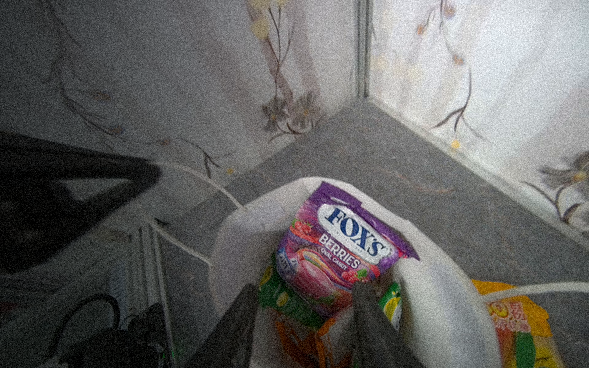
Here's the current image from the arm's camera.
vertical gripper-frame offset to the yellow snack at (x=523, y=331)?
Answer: 19.2 centimeters down
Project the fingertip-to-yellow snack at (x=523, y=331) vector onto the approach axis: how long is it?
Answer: 9.4 centimeters
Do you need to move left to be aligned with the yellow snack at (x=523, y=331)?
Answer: no
